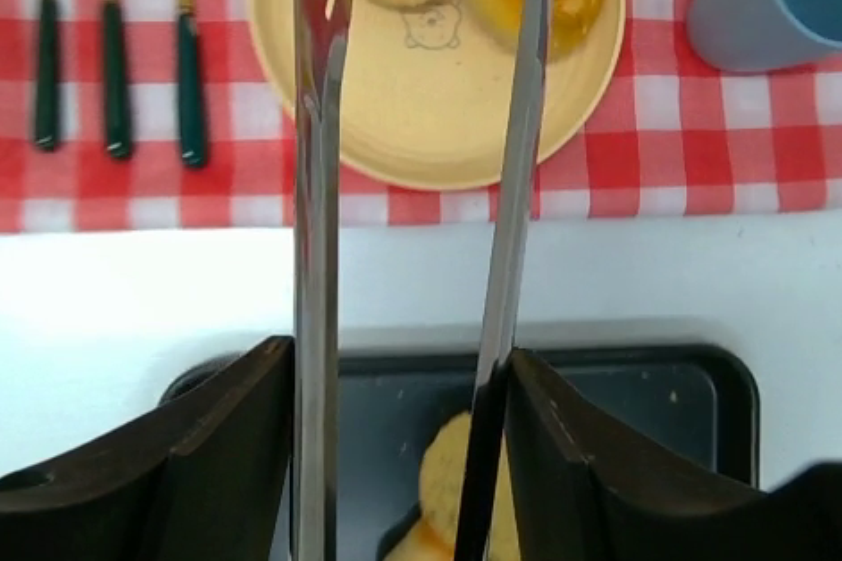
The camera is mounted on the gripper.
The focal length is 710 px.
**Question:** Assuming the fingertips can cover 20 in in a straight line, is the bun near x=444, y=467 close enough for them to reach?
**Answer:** Yes

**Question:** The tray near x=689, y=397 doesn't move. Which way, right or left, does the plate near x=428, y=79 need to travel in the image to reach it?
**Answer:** Right

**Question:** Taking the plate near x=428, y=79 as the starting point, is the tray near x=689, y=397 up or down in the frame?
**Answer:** Down

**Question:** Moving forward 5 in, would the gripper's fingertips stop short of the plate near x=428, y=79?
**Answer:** Yes

